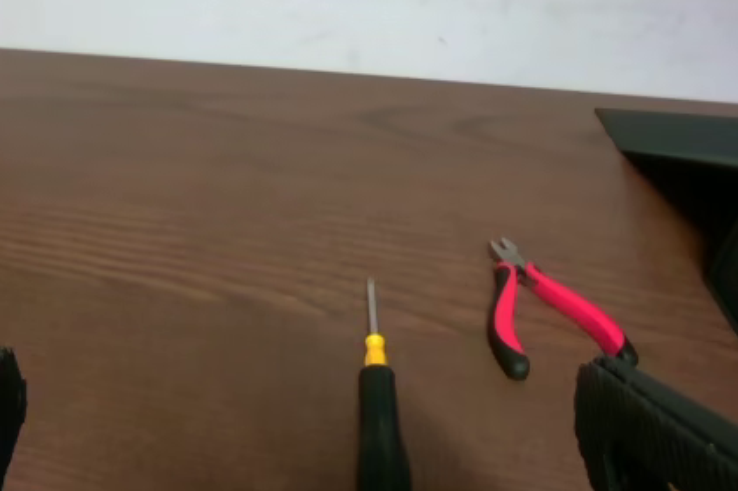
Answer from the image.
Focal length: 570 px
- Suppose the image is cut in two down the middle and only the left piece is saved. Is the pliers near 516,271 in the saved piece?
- No
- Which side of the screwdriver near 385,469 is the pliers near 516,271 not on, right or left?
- Left
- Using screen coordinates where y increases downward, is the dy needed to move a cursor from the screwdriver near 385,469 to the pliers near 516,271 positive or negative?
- Negative
